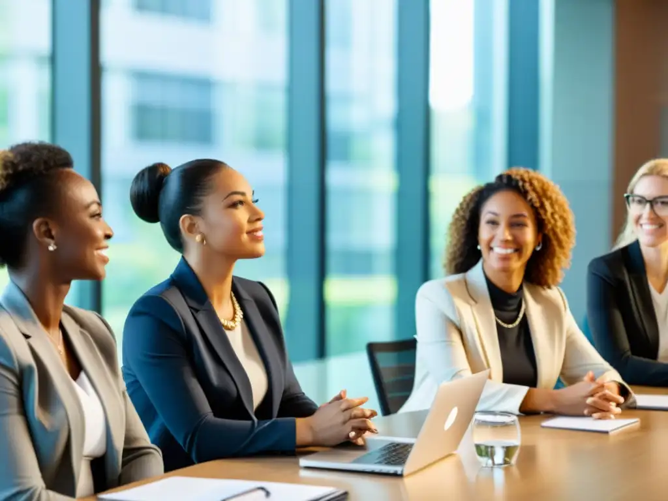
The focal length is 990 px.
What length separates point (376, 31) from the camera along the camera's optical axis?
5.65 m

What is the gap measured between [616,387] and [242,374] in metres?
1.19

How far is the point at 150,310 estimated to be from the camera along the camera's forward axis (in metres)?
2.45

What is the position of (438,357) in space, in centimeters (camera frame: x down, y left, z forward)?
(34, -33, 312)

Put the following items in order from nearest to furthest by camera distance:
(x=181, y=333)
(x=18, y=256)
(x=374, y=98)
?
(x=18, y=256) → (x=181, y=333) → (x=374, y=98)

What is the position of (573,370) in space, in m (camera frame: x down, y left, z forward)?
(0.41, -0.82, 3.38)

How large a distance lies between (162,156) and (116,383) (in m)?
2.37

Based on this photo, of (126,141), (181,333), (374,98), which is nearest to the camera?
(181,333)

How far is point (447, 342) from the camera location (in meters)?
3.13

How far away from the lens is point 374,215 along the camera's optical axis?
570 cm

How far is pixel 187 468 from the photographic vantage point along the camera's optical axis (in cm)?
211

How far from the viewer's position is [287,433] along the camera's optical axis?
2246mm

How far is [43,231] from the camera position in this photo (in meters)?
2.01

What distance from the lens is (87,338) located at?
2193 millimetres

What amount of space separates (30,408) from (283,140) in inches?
129

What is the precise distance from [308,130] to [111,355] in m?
2.98

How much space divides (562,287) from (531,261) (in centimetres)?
309

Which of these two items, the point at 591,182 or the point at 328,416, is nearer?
the point at 328,416

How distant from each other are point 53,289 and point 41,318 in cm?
7

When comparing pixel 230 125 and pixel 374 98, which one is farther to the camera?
pixel 374 98

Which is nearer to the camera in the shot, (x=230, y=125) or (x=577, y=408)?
(x=577, y=408)

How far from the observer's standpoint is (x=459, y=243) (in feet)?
11.4

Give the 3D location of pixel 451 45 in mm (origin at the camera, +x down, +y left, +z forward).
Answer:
(-1288, -737, 6215)
